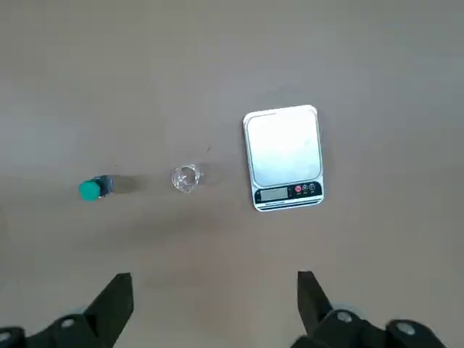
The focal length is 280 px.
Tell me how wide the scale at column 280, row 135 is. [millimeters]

143 mm

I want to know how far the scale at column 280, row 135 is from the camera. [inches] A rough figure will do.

21 in

